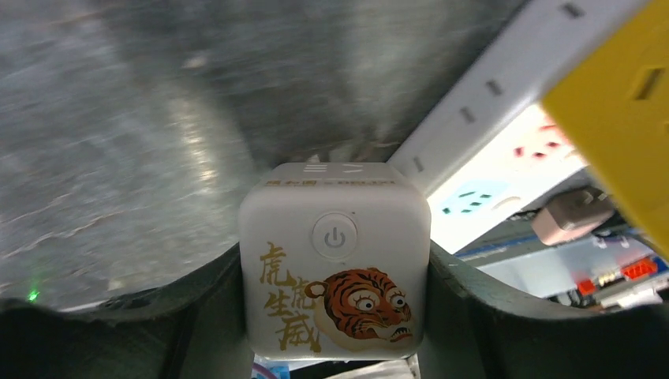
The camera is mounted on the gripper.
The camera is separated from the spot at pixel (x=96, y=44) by 9 centimeters.
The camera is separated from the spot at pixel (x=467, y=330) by 8 centimeters.
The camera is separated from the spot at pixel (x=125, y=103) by 10 centimeters.
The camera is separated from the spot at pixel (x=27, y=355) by 4 centimeters.
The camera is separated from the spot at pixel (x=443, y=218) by 16 centimeters.
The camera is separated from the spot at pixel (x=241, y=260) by 10 centimeters.
